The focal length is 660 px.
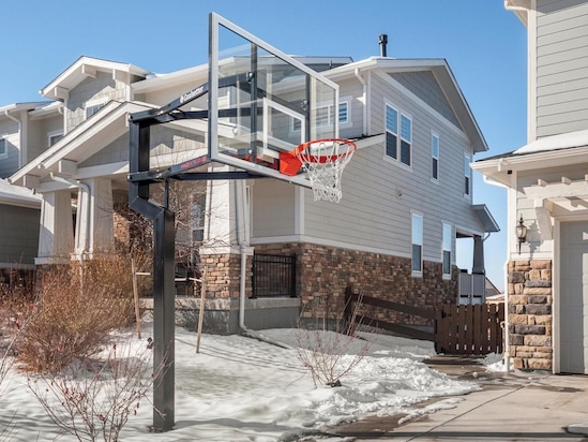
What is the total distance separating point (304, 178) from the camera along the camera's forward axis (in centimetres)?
946

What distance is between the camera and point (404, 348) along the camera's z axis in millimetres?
15021

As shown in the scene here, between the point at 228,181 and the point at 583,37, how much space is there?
23.2 ft

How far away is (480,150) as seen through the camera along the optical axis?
24.9 metres

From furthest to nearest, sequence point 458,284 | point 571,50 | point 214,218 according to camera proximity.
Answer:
point 458,284, point 214,218, point 571,50

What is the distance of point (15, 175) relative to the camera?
1695 cm

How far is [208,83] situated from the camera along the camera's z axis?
7.13 meters

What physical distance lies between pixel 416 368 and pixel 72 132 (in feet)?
31.4

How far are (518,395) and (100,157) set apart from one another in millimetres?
10894

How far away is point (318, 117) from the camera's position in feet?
33.0

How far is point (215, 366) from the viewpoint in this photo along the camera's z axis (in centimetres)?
1014

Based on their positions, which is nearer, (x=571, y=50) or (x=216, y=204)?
(x=571, y=50)

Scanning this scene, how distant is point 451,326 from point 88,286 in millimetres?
7479

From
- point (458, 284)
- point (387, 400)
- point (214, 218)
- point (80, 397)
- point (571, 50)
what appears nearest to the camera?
point (80, 397)

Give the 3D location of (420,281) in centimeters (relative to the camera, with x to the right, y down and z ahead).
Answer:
(384, 184, 2014)

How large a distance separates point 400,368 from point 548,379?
7.39 feet

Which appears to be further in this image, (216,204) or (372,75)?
(372,75)

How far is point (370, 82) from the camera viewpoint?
16.7m

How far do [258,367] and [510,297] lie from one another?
4.32 meters

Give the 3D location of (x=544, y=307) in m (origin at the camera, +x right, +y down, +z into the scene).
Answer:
(4.03, 1.38, 10.71)

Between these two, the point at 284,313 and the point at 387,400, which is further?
the point at 284,313

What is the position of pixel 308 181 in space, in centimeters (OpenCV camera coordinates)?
(21, -56, 938)

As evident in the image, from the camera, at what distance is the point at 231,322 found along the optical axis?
13.0 meters
